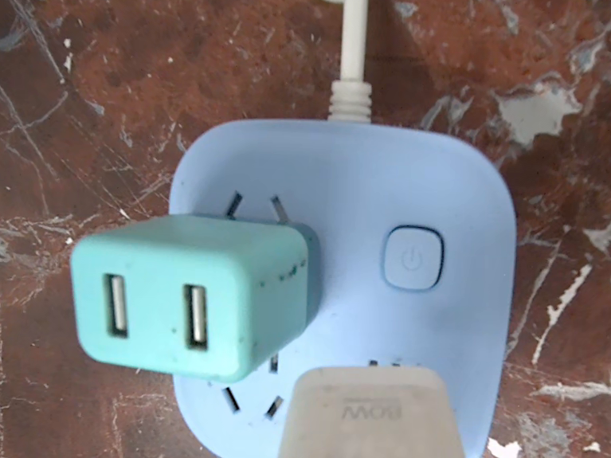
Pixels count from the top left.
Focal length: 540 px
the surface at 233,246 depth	11.0 cm
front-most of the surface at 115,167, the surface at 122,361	the surface at 122,361
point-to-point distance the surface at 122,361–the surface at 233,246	3.3 cm
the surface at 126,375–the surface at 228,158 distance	10.1 cm
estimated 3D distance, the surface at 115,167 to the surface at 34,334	7.3 cm
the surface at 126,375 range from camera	20.9 cm
